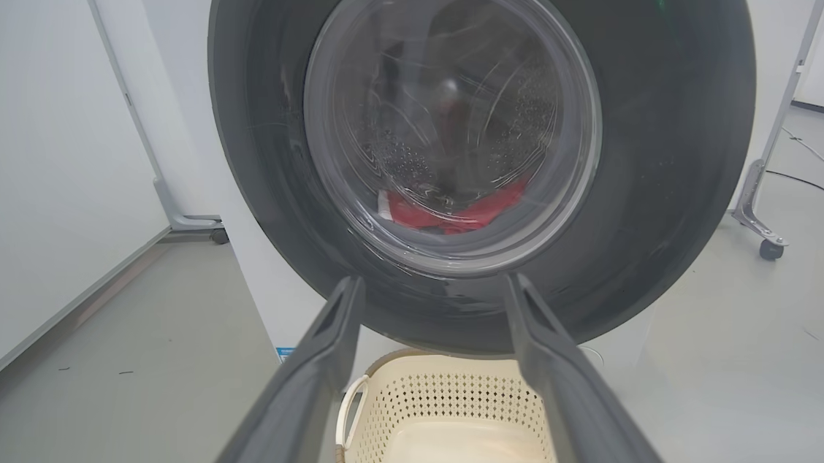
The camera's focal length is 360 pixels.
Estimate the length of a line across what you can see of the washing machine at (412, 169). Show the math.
True size ≈ 48.5 cm
Endpoints: (229, 169), (741, 169)
Apparent size = 741 − 229 = 512 px
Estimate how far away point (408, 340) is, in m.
0.427
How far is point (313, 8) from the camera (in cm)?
34.8
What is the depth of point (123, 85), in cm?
101.9
